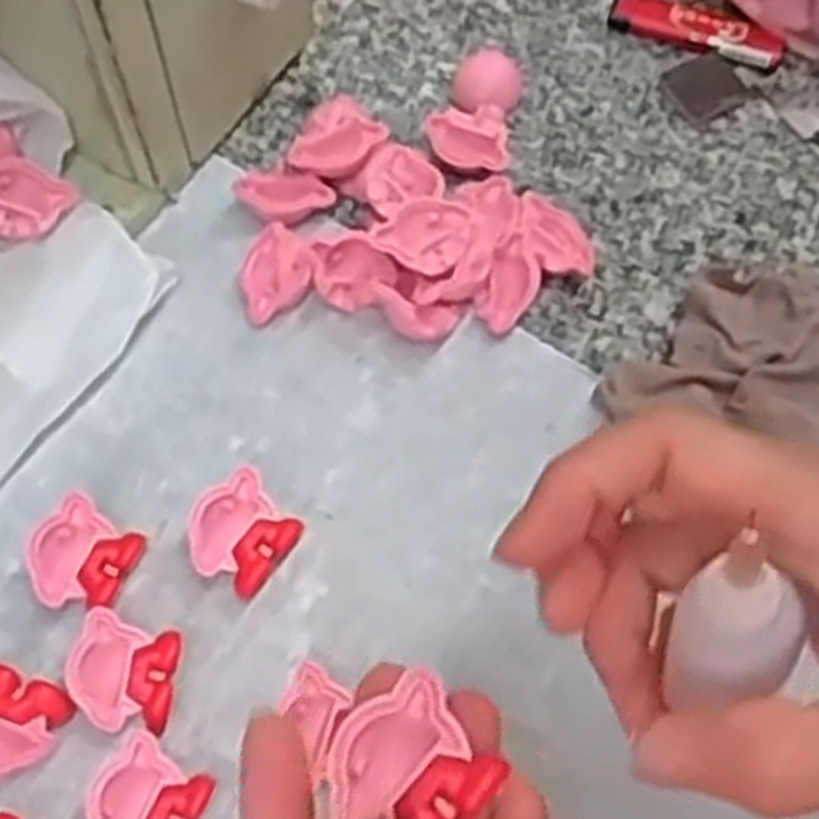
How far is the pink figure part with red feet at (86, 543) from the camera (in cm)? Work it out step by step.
Edge pixels: (105, 517), (43, 605)
Real size ≈ 3.6 cm
Size in the image = √((105 - 43)² + (605 - 517)²) = 108 px
Focal length ≈ 1210 px
Depth = focal length · real size / size in the image = 1210 · 3.6 / 108 = 40.3 cm
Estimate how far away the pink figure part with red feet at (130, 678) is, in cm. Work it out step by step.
Edge pixels: (110, 609), (110, 732)
Real size ≈ 4.0 cm
Size in the image = 732 - 609 = 123 px
Depth = focal length · real size / size in the image = 1210 · 4.0 / 123 = 39.3 cm
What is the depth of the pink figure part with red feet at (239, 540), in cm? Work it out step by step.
Edge pixels: (263, 483), (194, 570)
Real size ≈ 3.7 cm
Size in the image = √((263 - 194)² + (570 - 483)²) = 111 px
Depth = focal length · real size / size in the image = 1210 · 3.7 / 111 = 40.3 cm
